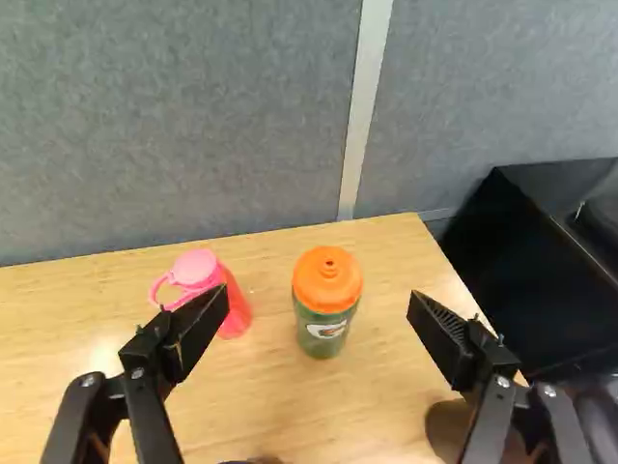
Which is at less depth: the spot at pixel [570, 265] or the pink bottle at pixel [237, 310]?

pink bottle at pixel [237, 310]

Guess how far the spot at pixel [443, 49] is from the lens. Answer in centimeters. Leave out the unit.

34.5

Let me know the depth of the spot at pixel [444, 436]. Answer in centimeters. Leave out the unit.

26.6

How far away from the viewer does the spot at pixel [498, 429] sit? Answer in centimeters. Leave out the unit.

8.4

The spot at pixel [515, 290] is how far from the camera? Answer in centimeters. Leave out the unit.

52.0

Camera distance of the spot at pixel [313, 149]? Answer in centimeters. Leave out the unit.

42.7

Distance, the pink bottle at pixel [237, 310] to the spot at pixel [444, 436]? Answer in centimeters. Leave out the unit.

30.3

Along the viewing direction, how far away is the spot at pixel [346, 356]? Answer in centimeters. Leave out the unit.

36.6

